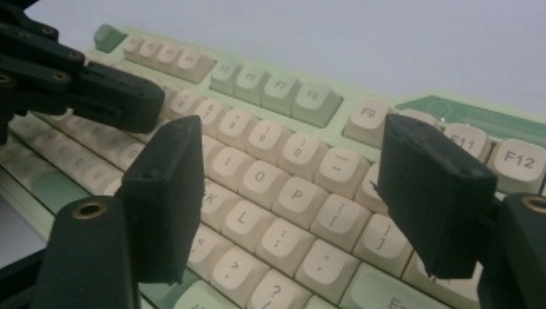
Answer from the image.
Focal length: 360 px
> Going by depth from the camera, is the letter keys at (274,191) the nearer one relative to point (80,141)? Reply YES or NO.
YES
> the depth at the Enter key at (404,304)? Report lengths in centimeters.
11.6 cm
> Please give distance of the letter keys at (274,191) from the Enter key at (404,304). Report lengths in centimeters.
6.4 cm
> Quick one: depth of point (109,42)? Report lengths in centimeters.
25.8 cm
